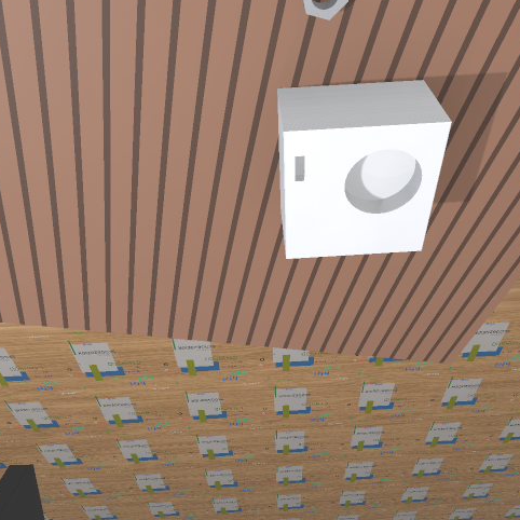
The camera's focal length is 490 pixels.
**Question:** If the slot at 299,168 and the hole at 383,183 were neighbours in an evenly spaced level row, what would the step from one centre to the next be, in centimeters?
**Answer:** 4.3

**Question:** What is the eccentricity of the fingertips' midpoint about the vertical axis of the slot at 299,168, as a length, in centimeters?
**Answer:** 2.6

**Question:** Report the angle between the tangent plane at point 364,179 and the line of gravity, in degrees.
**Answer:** 90

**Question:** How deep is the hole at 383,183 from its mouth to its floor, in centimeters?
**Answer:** 1.2

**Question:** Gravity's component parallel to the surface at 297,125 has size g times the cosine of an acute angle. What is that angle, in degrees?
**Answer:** 1

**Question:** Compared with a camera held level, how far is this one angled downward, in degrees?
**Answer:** 47

